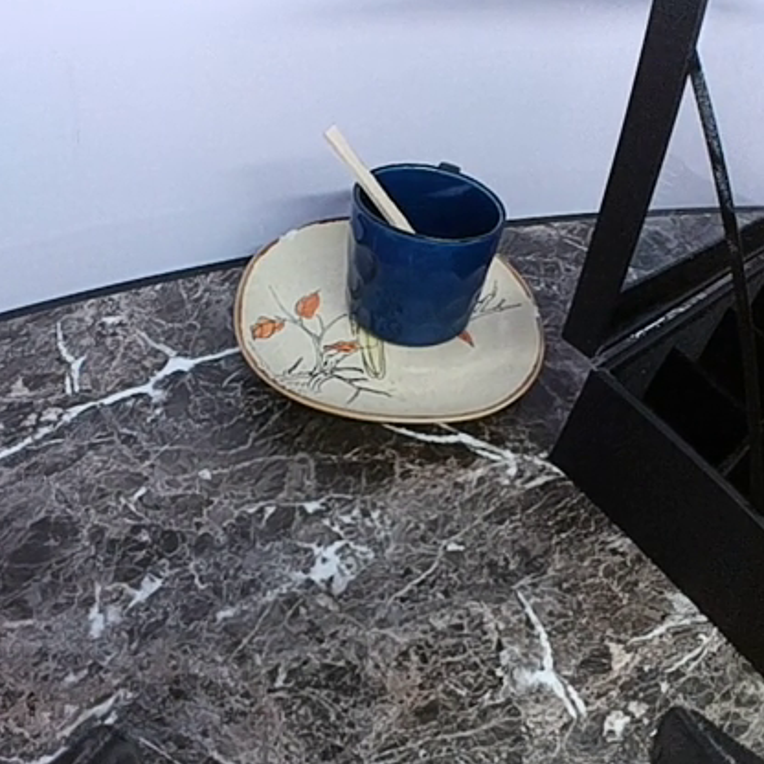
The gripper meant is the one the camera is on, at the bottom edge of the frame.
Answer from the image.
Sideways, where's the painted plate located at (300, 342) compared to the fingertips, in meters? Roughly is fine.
0.05m left
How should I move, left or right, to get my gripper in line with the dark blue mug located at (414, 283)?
right
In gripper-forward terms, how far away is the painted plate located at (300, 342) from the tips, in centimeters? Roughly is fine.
31cm
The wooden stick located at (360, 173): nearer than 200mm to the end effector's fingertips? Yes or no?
no
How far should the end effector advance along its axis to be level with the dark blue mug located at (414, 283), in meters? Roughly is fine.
0.29m
